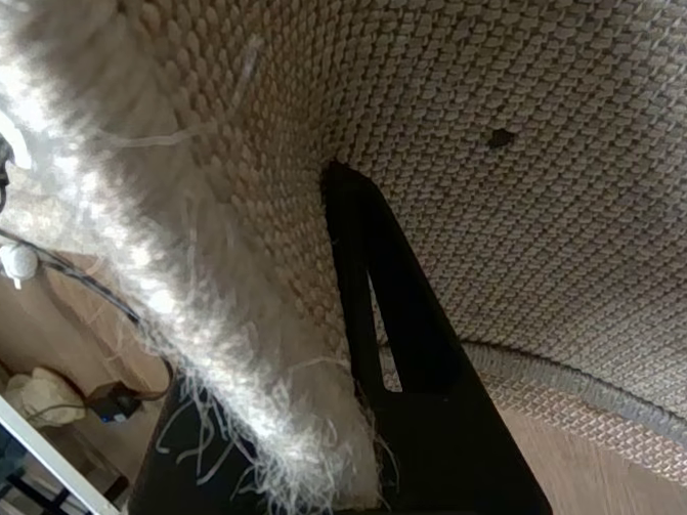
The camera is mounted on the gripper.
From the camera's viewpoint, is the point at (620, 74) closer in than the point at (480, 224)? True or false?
True.
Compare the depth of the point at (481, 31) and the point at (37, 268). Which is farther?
point at (37, 268)
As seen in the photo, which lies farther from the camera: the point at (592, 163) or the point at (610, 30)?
point at (592, 163)
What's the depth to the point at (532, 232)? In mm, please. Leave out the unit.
192
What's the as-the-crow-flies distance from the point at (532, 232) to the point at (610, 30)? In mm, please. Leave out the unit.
58
